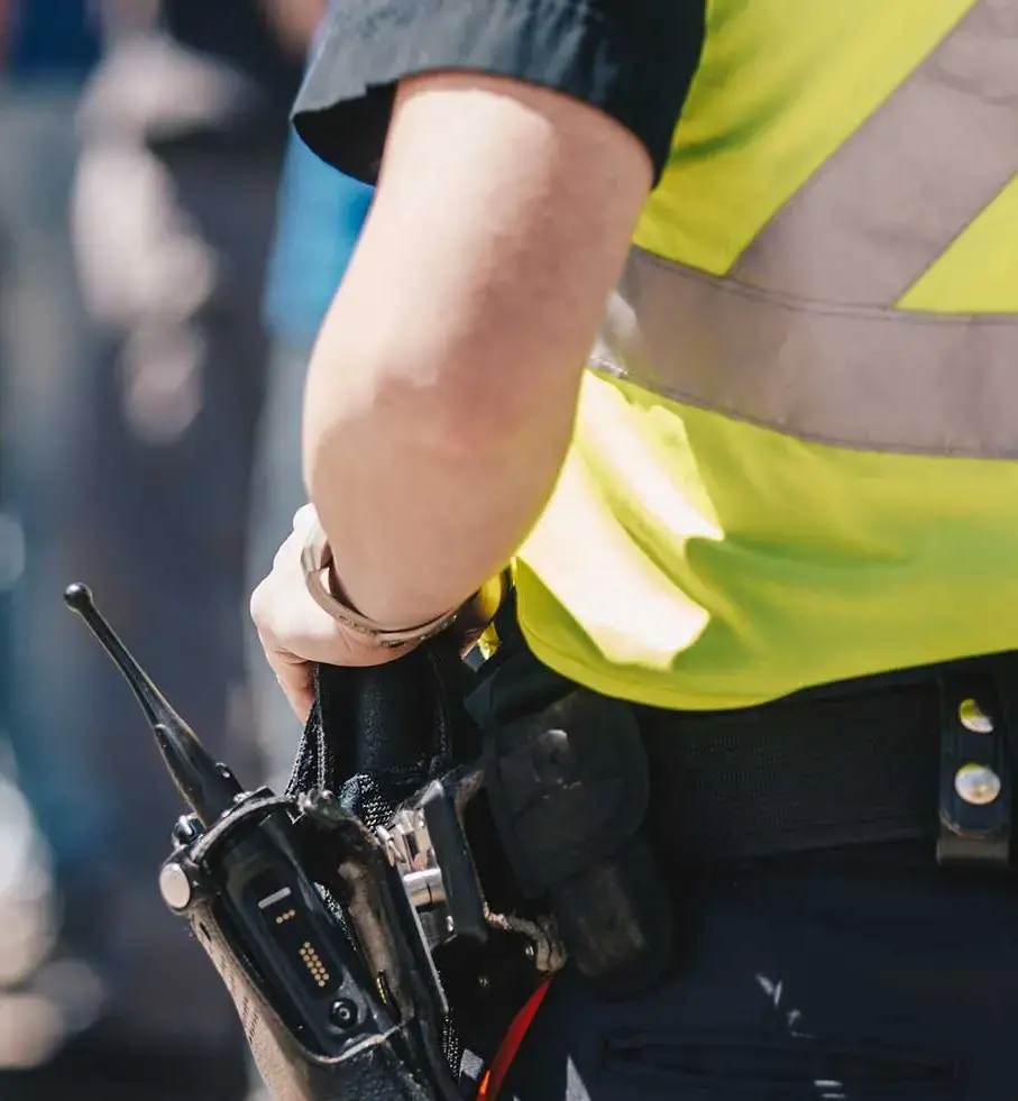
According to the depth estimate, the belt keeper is 42 in from the camera.
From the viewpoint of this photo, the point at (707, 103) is 41 in away.
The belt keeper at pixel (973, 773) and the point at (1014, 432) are 5 in apart.
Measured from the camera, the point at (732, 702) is 43 in away.
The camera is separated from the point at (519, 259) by 39 in.
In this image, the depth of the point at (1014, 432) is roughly 42 in.
